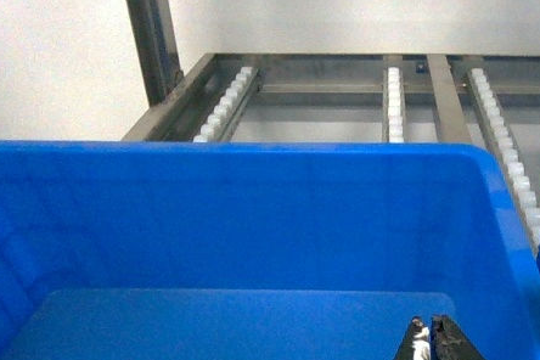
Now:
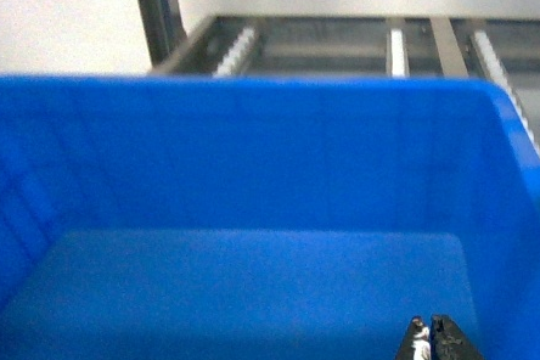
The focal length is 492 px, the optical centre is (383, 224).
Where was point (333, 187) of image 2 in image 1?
[323, 249]
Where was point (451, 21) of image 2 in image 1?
[448, 58]
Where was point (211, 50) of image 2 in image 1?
[209, 87]
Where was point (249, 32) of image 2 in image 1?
[247, 70]
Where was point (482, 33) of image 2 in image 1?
[479, 69]
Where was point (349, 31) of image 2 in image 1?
[346, 67]
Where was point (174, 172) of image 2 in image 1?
[161, 234]
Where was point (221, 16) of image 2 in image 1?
[220, 54]
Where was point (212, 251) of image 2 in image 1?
[199, 312]
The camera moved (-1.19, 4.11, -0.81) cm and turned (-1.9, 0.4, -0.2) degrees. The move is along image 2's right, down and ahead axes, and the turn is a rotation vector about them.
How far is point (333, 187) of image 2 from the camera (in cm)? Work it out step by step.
In image 1: (323, 249)
Lens distortion: small
Corrected for the turn = (323, 249) rotated by (1.9, -0.4, 0.2) degrees = (320, 232)
Shift in y = 232 − 187 = 45 px
Pixels from centre = 232 − 224 = 8 px
Depth = (focal length × move down − pixels from centre × move ahead) ÷ shift = (492 × 4.11 − 8 × (-0.81)) ÷ 45 = (2022.12 − (-6.48)) ÷ 45 = 2028.6 ÷ 45 = 45.1 cm
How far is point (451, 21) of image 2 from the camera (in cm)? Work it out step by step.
In image 1: (448, 58)
Lens distortion: small
Corrected for the turn = (448, 58) rotated by (1.9, -0.4, 0.2) degrees = (446, 40)
Shift in y = 40 − 21 = 19 px
Pixels from centre = 40 − 224 = -184 px
Depth = (focal length × move down − pixels from centre × move ahead) ÷ shift = (492 × 4.11 − (-184) × (-0.81)) ÷ 19 = (2022.12 − 149.04) ÷ 19 = 1873.08 ÷ 19 = 98.6 cm
